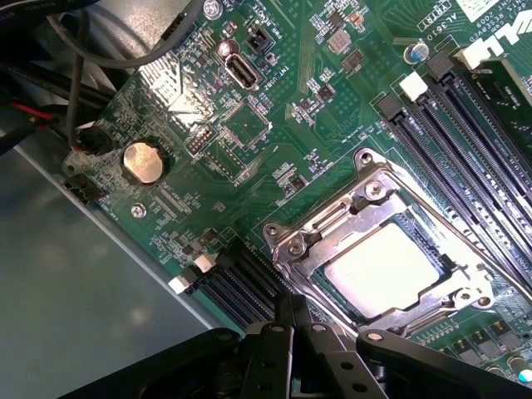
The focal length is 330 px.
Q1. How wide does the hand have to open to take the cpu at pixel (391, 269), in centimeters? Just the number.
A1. 4.3

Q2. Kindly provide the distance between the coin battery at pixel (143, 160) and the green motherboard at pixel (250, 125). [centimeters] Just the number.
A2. 5.4

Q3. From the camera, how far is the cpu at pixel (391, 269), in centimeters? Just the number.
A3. 15.4

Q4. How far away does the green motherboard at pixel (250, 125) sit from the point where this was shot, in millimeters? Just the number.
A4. 147

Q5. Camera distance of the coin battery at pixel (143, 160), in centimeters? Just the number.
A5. 15.6

